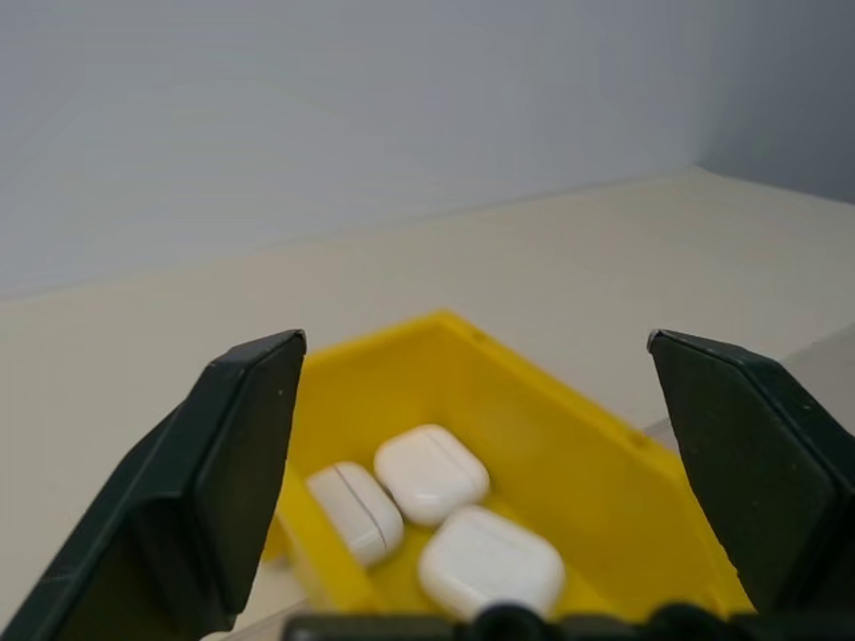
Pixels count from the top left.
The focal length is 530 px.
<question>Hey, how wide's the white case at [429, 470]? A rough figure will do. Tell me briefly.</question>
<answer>Close to 0.04 m.</answer>
